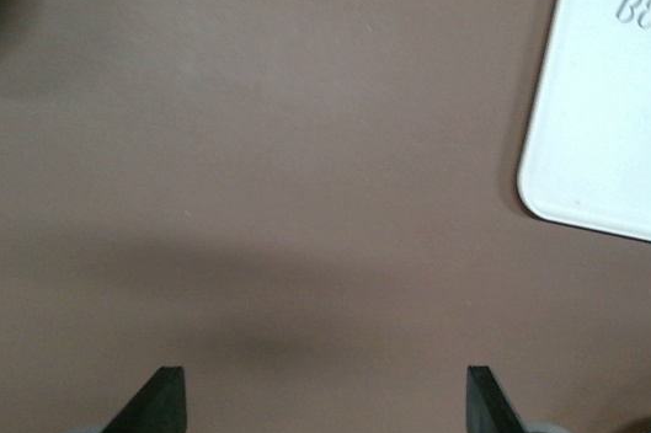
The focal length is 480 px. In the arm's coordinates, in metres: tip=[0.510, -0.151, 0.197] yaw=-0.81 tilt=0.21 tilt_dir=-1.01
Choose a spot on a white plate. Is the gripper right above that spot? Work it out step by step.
White plate: at (636, 150)
Going straight down, the gripper lands at: (288, 245)
Offset right in the picture ≈ 0.308 m
Offset up in the picture ≈ 0.063 m
Picture right, in the arm's axes = (cos(yaw), sin(yaw)) = (cos(-0.81), sin(-0.81)) = (0.689, -0.724)
Picture up, in the arm's axes = (-sin(yaw), cos(yaw)) = (0.724, 0.689)
Move = offset right × picture right + offset up × picture up = 0.308 × (0.689, -0.724) + 0.063 × (0.724, 0.689) = (0.258, -0.180) m
Target = tip + move = (0.510, -0.151) + (0.258, -0.180) = (0.768, -0.331) m
Length of the move = √(0.258² + (-0.180)²) = 0.315 m
Lined up (within 0.02 m)? 0.315 ≥ 0.02, so no
